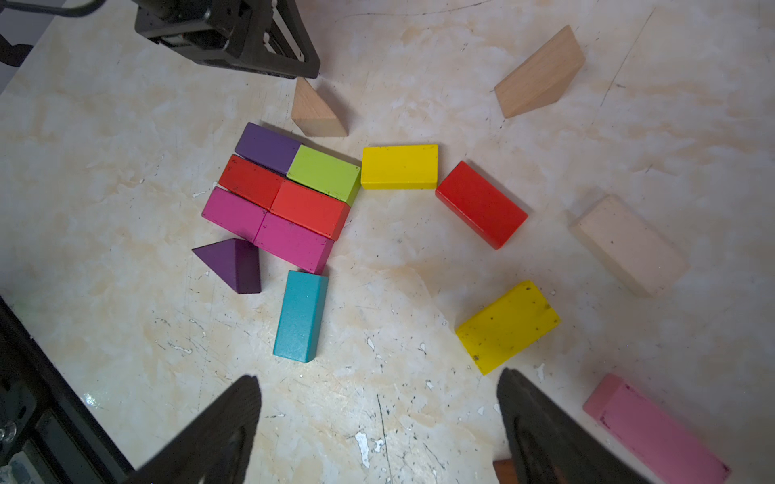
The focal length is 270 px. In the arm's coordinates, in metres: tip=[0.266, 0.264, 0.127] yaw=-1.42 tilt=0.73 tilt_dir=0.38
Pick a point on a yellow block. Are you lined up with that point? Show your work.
Yellow block: at (510, 325)
Where the gripper would land if lowered vertically: (409, 343)
Offset right in the image ≈ 0.068 m
Offset up in the image ≈ 0.015 m
Image right, in the arm's axes = (cos(yaw), sin(yaw)) = (cos(-1.42), sin(-1.42)) = (0.150, -0.989)
Image up, in the arm's axes = (-sin(yaw), cos(yaw)) = (0.989, 0.150)
Move = offset right × image right + offset up × image up = 0.068 × (0.150, -0.989) + 0.015 × (0.989, 0.150) = (0.025, -0.065) m
New position = tip + move = (0.266, 0.264) + (0.025, -0.065) = (0.291, 0.199) m
Distance to move = √(0.025² + (-0.065)²) = 0.070 m
Lined up (within 0.02 m)? 0.070 ≥ 0.02, so no
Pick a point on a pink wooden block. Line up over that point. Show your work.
Pink wooden block: at (655, 437)
Where the gripper would land if lowered vertically: (409, 343)
Offset right in the image ≈ 0.141 m
Offset up in the image ≈ -0.042 m
Image right, in the arm's axes = (cos(yaw), sin(yaw)) = (cos(-1.42), sin(-1.42)) = (0.150, -0.989)
Image up, in the arm's axes = (-sin(yaw), cos(yaw)) = (0.989, 0.150)
Move = offset right × image right + offset up × image up = 0.141 × (0.150, -0.989) + (-0.042) × (0.989, 0.150) = (-0.020, -0.146) m
New position = tip + move = (0.266, 0.264) + (-0.020, -0.146) = (0.246, 0.118) m
Distance to move = √((-0.020)² + (-0.146)²) = 0.147 m
Lined up to begin with (within 0.02 m)? 0.147 ≥ 0.02, so no
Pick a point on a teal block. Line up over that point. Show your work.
Teal block: at (305, 288)
Where the gripper would land if lowered vertically: (409, 343)
Offset right in the image ≈ -0.079 m
Offset up in the image ≈ 0.037 m
Image right, in the arm's axes = (cos(yaw), sin(yaw)) = (cos(-1.42), sin(-1.42)) = (0.150, -0.989)
Image up, in the arm's axes = (-sin(yaw), cos(yaw)) = (0.989, 0.150)
Move = offset right × image right + offset up × image up = -0.079 × (0.150, -0.989) + 0.037 × (0.989, 0.150) = (0.025, 0.084) m
New position = tip + move = (0.266, 0.264) + (0.025, 0.084) = (0.291, 0.348) m
Distance to move = √(0.025² + 0.084²) = 0.088 m
Lined up to begin with (within 0.02 m)? 0.088 ≥ 0.02, so no
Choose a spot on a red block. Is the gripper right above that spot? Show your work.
Red block: at (477, 202)
Where the gripper would land if lowered vertically: (409, 343)
Offset right in the image ≈ 0.053 m
Offset up in the image ≈ 0.094 m
Image right, in the arm's axes = (cos(yaw), sin(yaw)) = (cos(-1.42), sin(-1.42)) = (0.150, -0.989)
Image up, in the arm's axes = (-sin(yaw), cos(yaw)) = (0.989, 0.150)
Move = offset right × image right + offset up × image up = 0.053 × (0.150, -0.989) + 0.094 × (0.989, 0.150) = (0.101, -0.038) m
New position = tip + move = (0.266, 0.264) + (0.101, -0.038) = (0.367, 0.226) m
Distance to move = √(0.101² + (-0.038)²) = 0.108 m
Lined up (within 0.02 m)? 0.108 ≥ 0.02, so no
